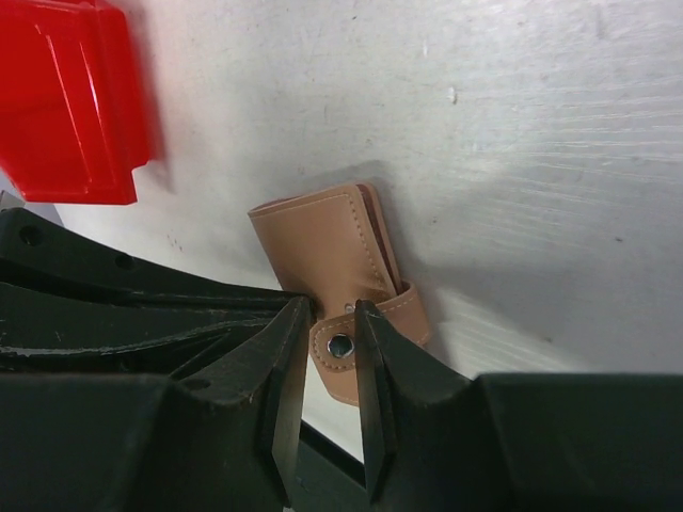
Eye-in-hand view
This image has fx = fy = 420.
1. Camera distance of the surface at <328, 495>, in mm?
It's roughly 332mm from the lens.
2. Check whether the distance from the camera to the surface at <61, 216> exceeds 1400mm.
no
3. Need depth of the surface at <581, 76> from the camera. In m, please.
0.097m.
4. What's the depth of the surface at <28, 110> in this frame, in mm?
327mm from the camera.
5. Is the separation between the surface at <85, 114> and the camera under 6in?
no
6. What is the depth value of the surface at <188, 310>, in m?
About 0.165m from the camera.
